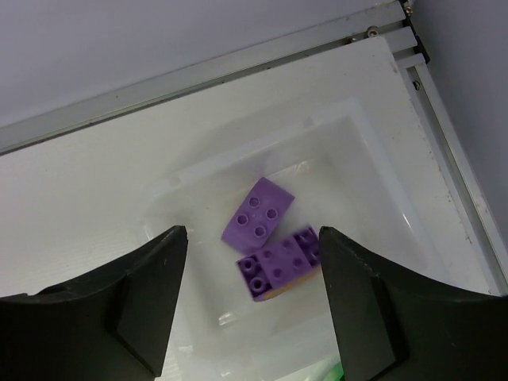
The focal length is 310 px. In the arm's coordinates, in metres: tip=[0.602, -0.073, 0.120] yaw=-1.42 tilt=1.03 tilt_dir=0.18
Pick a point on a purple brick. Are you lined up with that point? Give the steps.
Purple brick: at (256, 218)
Where the gripper would land if it went straight down: (258, 237)
Error right in the image: about -0.002 m
Error up in the image: about 0.014 m
Image right, in the arm's axes = (cos(yaw), sin(yaw)) = (cos(-1.42), sin(-1.42)) = (0.150, -0.989)
Image up, in the arm's axes = (-sin(yaw), cos(yaw)) = (0.989, 0.150)
Move = error right * image right + error up * image up = -0.002 * (0.150, -0.989) + 0.014 * (0.989, 0.150) = (0.014, 0.004) m
New position = tip + move = (0.602, -0.073) + (0.014, 0.004) = (0.616, -0.069) m
Length of the move = sqrt(0.014^2 + 0.004^2) = 0.015 m
Lined up (within 0.02 m)? 0.015 < 0.02, so yes
